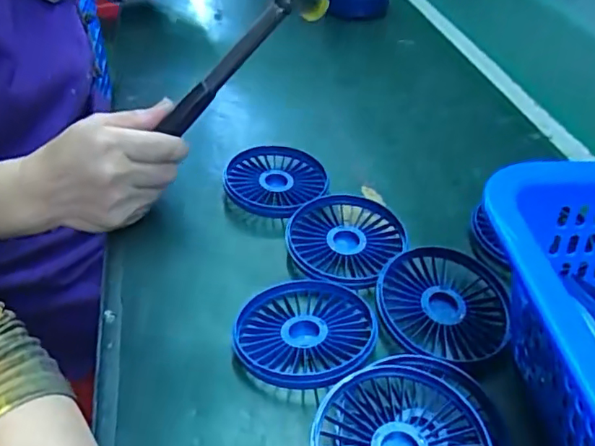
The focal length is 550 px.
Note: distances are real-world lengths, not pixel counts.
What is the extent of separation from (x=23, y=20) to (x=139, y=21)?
1.181 feet

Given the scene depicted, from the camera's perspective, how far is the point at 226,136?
540 mm

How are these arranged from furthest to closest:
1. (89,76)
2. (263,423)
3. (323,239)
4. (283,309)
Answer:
(89,76)
(323,239)
(283,309)
(263,423)

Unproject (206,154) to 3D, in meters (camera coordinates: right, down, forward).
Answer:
(-0.086, -0.065, 0.514)

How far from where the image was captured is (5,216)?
0.407m

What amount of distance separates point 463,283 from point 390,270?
5.1 cm

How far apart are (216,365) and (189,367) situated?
17mm

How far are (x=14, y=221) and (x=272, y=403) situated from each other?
24.5 cm

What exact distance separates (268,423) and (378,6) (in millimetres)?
648

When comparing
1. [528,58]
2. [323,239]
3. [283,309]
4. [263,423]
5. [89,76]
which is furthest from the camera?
[528,58]

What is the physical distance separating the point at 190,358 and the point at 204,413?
0.123ft

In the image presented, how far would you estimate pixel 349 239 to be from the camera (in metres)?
0.416

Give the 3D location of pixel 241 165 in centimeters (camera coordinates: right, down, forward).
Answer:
(-4.9, -5.0, 47.4)

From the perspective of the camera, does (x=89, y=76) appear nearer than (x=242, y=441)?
No

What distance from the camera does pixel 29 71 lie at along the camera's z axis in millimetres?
490

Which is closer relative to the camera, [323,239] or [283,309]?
[283,309]

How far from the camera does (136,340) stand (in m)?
0.350

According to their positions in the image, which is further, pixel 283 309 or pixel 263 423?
pixel 283 309

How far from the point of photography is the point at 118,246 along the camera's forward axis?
41.9 centimetres

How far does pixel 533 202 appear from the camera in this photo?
0.307 meters

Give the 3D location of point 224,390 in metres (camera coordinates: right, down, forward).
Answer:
(-0.044, 0.100, 0.326)

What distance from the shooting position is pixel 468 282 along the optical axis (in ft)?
1.254

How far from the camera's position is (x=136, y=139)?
0.389m
